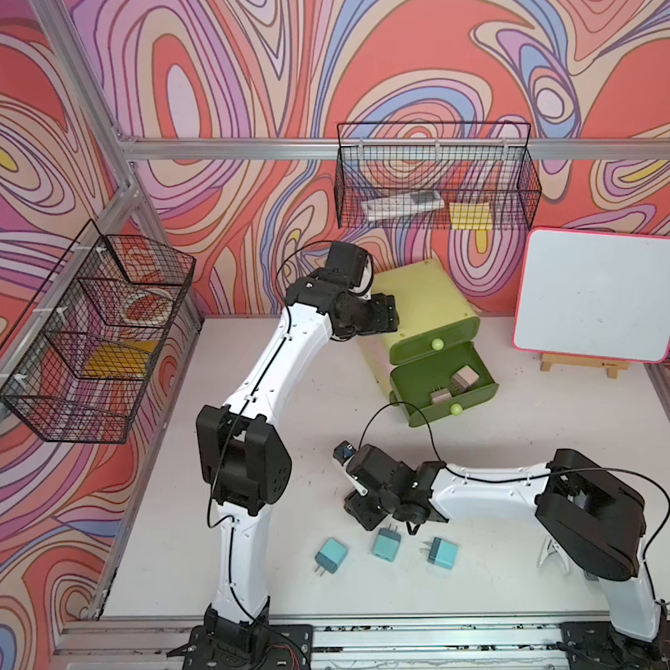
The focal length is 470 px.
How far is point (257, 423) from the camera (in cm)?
52.8
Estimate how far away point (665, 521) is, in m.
0.515
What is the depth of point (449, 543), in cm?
84.8
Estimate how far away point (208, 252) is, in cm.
111.3
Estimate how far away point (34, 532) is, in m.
0.722
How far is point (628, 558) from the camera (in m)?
0.495
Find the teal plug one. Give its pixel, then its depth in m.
(331, 554), 0.831 m
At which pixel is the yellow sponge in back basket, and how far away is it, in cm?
(479, 211), 91.9 cm
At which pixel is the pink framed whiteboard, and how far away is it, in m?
(582, 292), 1.027 m
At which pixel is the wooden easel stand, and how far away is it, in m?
(548, 361), 1.098 m
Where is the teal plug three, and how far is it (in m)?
(443, 553), 0.836 m
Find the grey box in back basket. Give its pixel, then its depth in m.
(394, 206), 0.908 m
